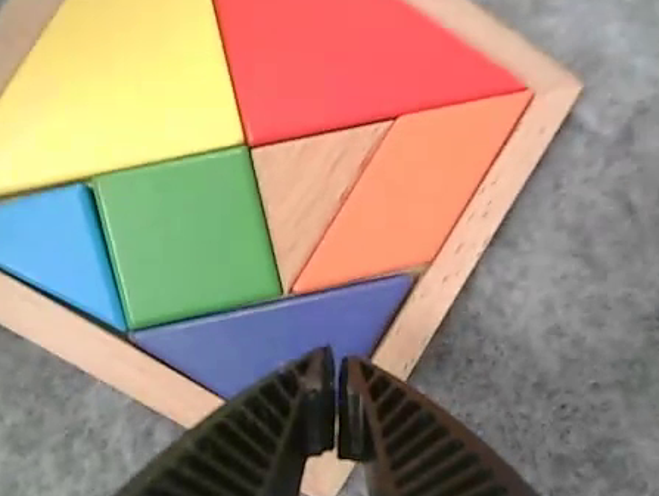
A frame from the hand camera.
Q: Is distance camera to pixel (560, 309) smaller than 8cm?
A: no
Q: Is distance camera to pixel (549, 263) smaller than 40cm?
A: yes
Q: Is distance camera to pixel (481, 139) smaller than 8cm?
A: no
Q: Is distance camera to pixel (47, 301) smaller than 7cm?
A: no
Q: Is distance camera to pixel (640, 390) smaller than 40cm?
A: yes
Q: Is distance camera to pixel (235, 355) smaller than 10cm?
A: no
